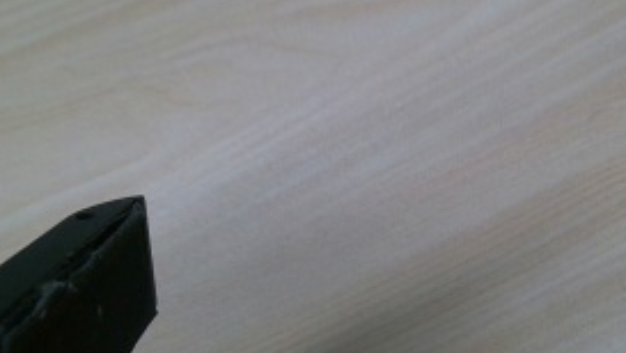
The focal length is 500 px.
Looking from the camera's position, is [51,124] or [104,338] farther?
[51,124]

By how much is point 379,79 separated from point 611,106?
7.6 centimetres

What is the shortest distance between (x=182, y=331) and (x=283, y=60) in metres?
0.09

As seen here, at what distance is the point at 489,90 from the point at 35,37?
0.16 meters

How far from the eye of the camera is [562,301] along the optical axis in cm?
13.6

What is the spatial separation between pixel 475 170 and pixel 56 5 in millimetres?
163

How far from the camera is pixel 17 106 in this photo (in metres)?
0.18

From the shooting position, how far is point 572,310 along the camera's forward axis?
0.14 m

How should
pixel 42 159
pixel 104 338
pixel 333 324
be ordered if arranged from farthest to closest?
pixel 42 159, pixel 333 324, pixel 104 338

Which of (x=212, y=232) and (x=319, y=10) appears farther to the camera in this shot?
(x=319, y=10)

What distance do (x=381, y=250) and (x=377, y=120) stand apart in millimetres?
43

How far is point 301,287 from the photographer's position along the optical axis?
0.478 feet

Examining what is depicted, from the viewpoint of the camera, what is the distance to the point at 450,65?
0.544 feet

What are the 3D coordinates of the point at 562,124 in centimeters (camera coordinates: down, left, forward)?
(-1.7, -8.0, 15.4)

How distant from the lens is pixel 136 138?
0.17 metres

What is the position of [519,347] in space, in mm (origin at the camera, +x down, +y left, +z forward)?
(48, -58, 133)

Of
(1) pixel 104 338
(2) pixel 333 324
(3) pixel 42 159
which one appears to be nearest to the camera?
(1) pixel 104 338

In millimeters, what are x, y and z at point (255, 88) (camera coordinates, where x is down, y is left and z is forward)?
(-30, 19, 170)

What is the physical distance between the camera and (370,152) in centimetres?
15.8

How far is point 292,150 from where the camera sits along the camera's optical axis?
16.1 cm

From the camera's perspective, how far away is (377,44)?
0.562 feet

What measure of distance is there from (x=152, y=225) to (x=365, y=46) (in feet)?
0.30
